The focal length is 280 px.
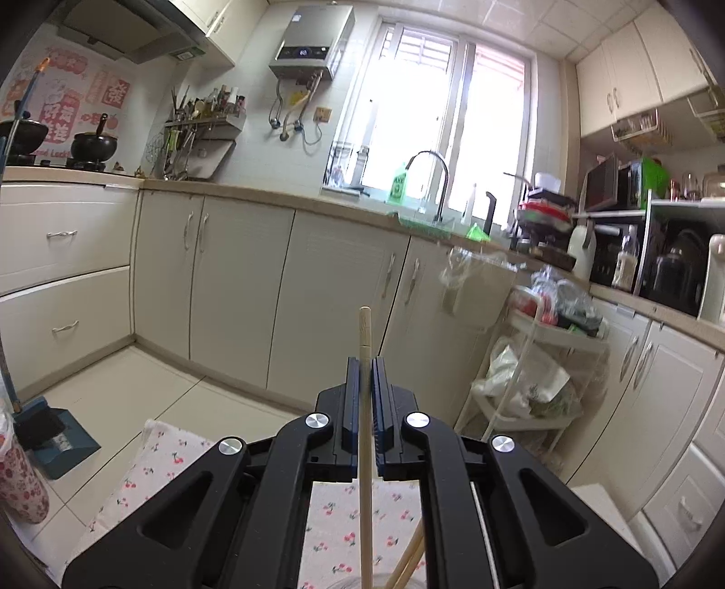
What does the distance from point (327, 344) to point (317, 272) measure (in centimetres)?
24.4

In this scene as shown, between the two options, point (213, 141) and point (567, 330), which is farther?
point (213, 141)

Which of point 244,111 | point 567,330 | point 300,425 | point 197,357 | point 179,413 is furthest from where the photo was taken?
point 244,111

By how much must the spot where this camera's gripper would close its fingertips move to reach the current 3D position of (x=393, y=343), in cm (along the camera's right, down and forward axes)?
(10.7, 12.3, 77.4)

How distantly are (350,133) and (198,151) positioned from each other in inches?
34.47

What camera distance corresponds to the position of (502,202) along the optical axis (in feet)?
4.53

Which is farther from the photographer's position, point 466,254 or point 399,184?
point 399,184

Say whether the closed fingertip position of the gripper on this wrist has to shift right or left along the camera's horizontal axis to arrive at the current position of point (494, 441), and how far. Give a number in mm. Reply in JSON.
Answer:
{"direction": "right", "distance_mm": 39}

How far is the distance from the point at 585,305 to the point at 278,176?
1467mm

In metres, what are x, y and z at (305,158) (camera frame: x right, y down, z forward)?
(-0.292, -0.717, 1.324)

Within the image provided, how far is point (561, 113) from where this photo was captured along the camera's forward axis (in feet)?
3.64

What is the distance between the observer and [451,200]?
1.41 metres

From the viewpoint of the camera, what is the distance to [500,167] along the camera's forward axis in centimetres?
135.1

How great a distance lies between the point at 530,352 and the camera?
668mm

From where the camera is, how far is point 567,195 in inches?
45.87

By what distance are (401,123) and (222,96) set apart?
1.07 meters

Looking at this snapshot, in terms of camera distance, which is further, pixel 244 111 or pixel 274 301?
pixel 244 111

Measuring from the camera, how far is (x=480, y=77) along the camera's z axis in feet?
4.13

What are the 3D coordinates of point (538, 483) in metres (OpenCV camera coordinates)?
(0.046, 0.049, 0.049)

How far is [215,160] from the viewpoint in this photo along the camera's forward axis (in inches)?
49.52

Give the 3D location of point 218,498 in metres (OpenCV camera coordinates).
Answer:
(-0.033, 0.047, 0.046)

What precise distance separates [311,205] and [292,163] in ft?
2.20

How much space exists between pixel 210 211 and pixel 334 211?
0.46 metres

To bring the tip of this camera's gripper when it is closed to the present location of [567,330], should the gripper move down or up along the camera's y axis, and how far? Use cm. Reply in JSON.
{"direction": "down", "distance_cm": 6.1}

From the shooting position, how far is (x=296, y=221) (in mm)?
857

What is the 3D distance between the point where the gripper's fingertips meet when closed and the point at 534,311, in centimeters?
68.8

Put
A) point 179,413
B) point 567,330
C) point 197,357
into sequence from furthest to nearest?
point 197,357
point 179,413
point 567,330
